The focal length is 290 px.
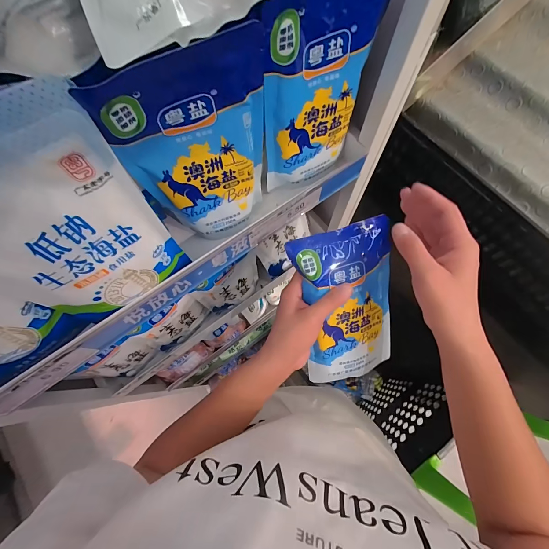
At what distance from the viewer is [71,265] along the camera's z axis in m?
0.201

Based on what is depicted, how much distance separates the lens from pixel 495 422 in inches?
9.94

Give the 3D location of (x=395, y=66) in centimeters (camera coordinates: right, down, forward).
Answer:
(10.4, -17.9, 24.8)

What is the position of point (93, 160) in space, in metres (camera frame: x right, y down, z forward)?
(-0.104, -0.065, 0.165)

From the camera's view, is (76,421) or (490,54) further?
(76,421)

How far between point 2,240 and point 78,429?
153.8 centimetres

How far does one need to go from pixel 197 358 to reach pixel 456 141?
681mm

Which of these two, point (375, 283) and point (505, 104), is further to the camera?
point (505, 104)

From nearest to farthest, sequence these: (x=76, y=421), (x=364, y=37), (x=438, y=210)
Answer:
(x=364, y=37)
(x=438, y=210)
(x=76, y=421)

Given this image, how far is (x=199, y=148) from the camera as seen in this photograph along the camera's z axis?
235 millimetres

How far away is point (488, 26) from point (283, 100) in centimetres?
51.6

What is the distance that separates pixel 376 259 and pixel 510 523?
258 mm

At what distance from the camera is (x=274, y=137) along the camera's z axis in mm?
272

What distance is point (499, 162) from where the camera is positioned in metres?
0.487

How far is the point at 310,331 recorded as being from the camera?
0.970ft

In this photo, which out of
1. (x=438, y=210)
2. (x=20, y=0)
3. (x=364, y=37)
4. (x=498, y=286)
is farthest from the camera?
(x=498, y=286)

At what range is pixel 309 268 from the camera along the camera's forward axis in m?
0.290

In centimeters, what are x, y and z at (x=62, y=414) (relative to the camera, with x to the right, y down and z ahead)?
(-92.2, 61.0, 125.7)

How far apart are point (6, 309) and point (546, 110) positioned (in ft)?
2.479

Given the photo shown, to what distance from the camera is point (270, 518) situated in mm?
182

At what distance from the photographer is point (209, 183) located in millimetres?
263

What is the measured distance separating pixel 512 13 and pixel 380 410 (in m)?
0.999

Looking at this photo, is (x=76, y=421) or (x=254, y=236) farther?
(x=76, y=421)
